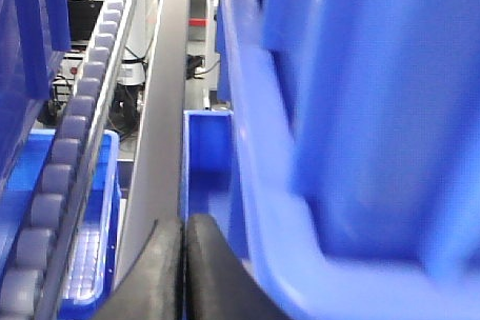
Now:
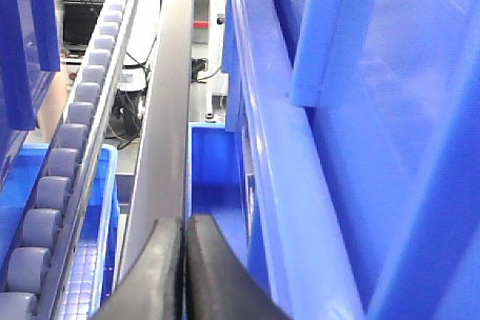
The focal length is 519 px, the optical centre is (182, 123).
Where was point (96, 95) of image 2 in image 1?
[103, 74]
